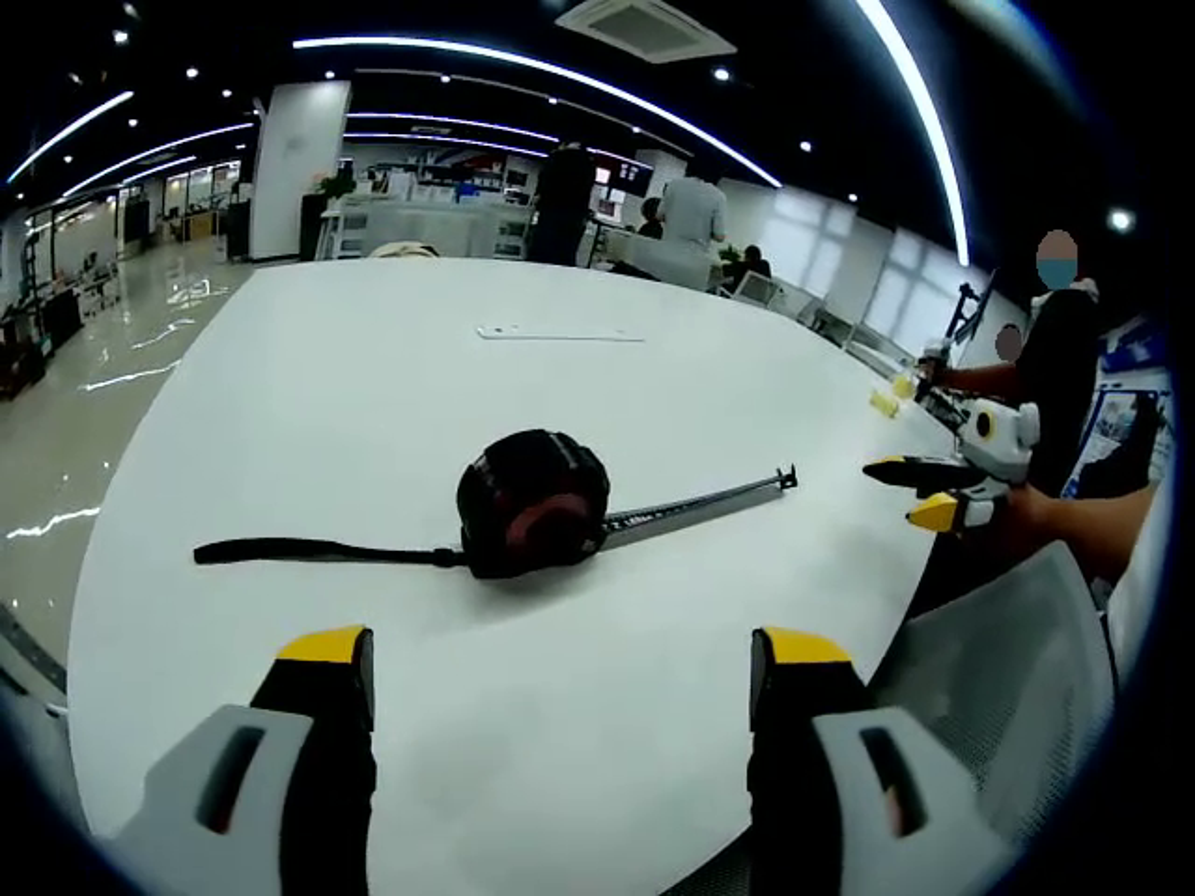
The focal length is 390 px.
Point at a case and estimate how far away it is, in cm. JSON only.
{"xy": [533, 501], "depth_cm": 19.3}
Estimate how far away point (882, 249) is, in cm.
401.0
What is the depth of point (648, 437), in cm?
40.6
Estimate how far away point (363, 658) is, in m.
0.082
